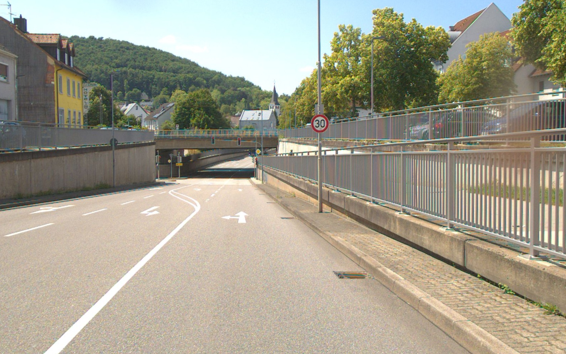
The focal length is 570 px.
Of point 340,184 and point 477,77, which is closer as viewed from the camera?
point 340,184

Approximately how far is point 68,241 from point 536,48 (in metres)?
16.8

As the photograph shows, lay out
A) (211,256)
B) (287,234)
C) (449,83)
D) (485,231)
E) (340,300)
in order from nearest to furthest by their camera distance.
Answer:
(340,300), (485,231), (211,256), (287,234), (449,83)

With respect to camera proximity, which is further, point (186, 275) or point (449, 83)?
point (449, 83)

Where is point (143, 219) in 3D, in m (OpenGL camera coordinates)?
(-4.24, -1.23, -17.36)

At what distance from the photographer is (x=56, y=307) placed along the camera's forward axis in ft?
20.8

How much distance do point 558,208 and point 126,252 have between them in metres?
7.26

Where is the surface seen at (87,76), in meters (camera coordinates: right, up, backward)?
(-23.17, 11.38, -67.24)

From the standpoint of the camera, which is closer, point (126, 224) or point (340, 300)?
point (340, 300)

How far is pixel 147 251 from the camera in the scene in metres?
10.5

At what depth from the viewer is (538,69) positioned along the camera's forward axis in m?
20.7

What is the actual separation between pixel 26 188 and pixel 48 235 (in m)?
14.3

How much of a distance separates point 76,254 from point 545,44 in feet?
54.5

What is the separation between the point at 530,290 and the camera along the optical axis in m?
6.00

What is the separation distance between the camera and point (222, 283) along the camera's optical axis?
25.6ft

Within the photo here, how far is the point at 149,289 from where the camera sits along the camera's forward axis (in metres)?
7.38

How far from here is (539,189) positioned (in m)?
6.03

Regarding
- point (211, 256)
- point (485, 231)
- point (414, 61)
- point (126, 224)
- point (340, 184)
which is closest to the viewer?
point (485, 231)

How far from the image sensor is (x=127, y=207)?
2252cm

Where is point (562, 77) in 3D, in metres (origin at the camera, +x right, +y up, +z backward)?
(8.66, 2.94, -17.83)

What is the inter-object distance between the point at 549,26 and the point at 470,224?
12.4 m

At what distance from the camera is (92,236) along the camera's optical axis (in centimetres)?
1281

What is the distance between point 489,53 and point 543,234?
50.4 m
